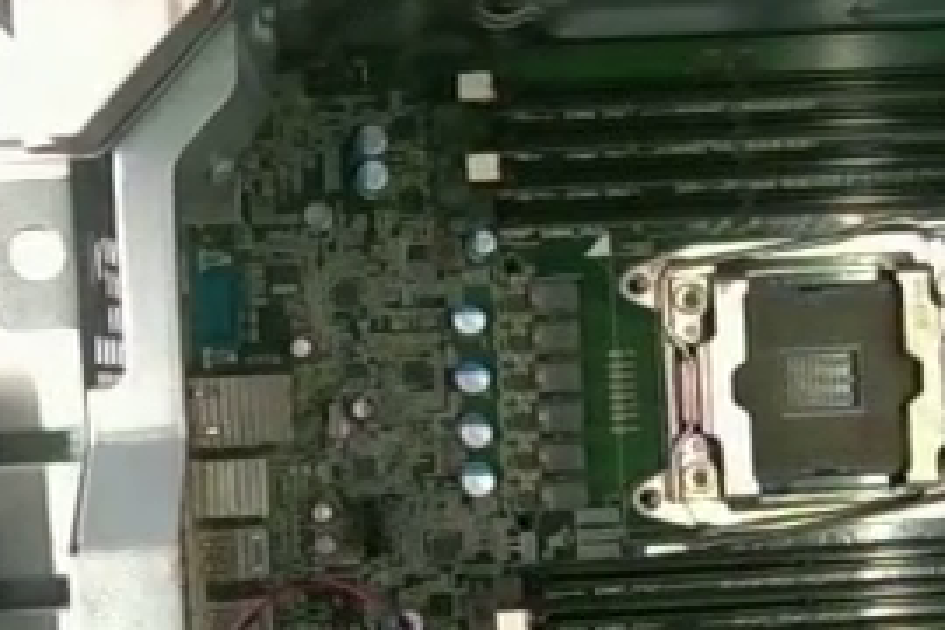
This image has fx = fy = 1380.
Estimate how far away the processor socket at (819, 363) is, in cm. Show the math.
True size ≈ 7.2 cm
Edges: (813, 240), (827, 516)
Size in pixels = √((827 - 813)² + (516 - 240)²) = 276 px
Depth = focal length · true size / size in pixels = 1380 · 7.2 / 276 = 36.0 cm
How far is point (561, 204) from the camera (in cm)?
35.8
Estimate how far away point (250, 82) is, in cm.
25.8
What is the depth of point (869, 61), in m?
0.36
